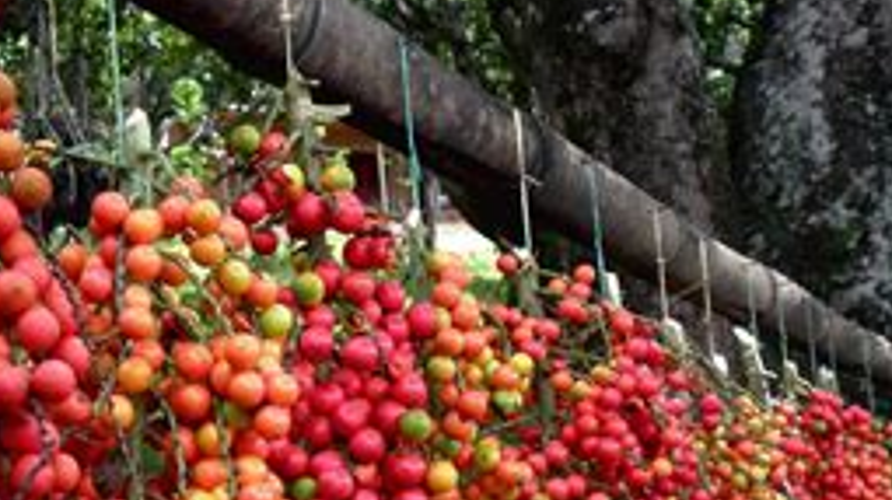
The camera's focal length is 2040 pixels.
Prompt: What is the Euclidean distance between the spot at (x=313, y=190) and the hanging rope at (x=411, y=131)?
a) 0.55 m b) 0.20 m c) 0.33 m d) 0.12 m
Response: b)

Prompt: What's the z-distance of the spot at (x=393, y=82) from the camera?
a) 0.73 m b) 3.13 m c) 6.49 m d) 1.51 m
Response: d)

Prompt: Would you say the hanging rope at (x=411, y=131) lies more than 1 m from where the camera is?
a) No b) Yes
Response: b)

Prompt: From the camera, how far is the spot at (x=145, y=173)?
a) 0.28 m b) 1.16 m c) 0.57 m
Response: b)

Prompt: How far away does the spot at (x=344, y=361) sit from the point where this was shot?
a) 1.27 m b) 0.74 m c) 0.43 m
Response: a)

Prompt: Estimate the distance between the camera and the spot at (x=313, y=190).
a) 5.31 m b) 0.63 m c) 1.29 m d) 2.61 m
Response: c)

